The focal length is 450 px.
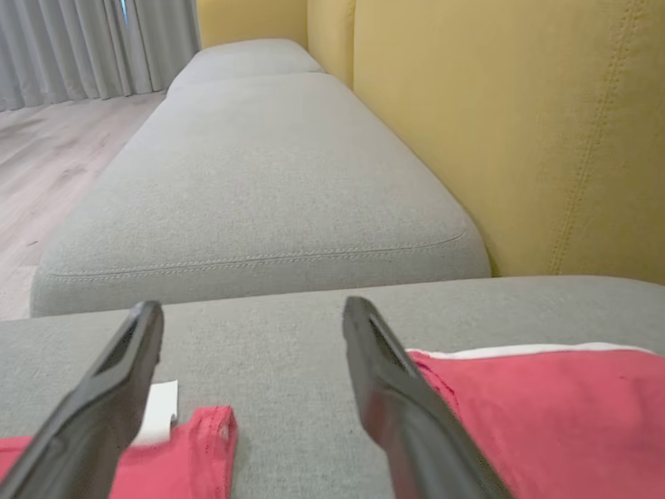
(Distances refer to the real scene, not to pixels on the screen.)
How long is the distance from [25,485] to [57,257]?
52.2 cm

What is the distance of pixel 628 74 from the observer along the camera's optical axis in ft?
1.407

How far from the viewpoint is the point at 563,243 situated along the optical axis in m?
0.514

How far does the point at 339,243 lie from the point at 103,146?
79.43 inches

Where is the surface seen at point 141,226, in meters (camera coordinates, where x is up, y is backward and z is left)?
(0.029, -0.519, 0.233)

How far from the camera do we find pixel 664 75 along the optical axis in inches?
16.62

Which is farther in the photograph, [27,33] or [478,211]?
[27,33]

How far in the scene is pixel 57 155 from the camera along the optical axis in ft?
6.542

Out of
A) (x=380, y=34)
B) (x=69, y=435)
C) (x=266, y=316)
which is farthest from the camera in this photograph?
(x=380, y=34)

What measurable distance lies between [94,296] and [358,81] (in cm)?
107.7

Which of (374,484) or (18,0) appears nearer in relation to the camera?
(374,484)

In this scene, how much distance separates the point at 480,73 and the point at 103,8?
10.719 ft

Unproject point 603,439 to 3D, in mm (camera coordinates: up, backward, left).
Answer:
(-82, -208, -115)

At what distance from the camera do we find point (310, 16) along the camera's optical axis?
2.232 m

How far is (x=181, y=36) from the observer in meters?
3.138

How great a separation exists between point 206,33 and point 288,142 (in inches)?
81.86

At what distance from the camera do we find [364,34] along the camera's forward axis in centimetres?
127.2

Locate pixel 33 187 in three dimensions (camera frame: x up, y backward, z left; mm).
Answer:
(260, -1631, 1201)

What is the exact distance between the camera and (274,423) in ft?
0.786

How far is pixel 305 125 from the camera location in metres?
0.837

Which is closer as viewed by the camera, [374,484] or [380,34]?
[374,484]

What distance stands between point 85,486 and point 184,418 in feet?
0.637

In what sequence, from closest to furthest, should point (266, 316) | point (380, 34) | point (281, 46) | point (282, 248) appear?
point (266, 316) → point (282, 248) → point (380, 34) → point (281, 46)
